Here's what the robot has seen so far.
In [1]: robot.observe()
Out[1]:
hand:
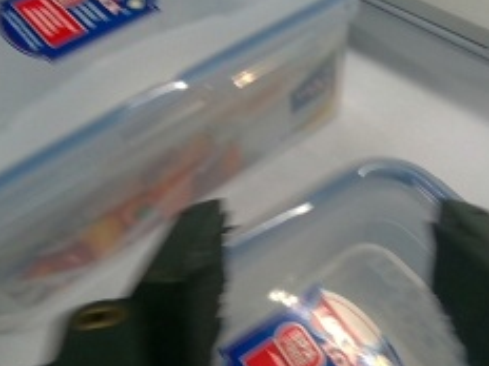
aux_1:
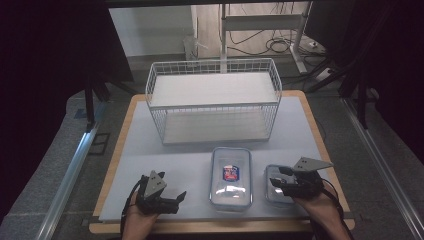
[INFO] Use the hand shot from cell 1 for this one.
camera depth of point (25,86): 158 mm
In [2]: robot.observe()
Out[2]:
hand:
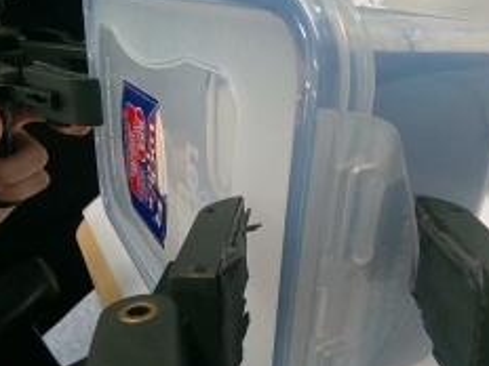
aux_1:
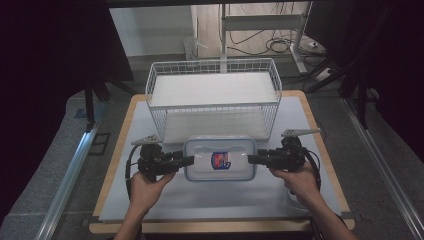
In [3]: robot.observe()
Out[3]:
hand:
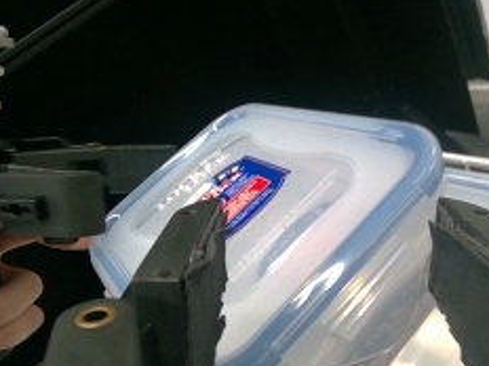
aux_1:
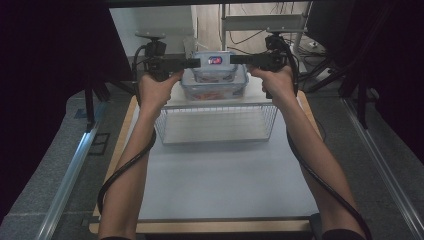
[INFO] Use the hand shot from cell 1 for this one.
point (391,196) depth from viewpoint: 187 mm
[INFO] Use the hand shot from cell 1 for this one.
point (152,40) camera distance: 165 mm
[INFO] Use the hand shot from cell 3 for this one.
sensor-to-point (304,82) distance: 1454 mm
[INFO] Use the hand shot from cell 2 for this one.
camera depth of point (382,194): 93 mm
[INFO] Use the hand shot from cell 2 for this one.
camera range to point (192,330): 73 mm
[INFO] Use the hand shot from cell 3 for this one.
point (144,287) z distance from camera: 75 mm
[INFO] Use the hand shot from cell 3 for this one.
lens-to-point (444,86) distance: 1440 mm
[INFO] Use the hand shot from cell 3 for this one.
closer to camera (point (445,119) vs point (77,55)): point (77,55)
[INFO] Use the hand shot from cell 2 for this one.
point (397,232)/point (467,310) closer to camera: point (467,310)
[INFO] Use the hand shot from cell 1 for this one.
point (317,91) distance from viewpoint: 200 mm
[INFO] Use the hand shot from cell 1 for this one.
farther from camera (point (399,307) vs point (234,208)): point (234,208)
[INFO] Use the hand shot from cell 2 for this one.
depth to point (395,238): 101 mm
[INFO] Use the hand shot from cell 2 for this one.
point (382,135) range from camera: 88 mm
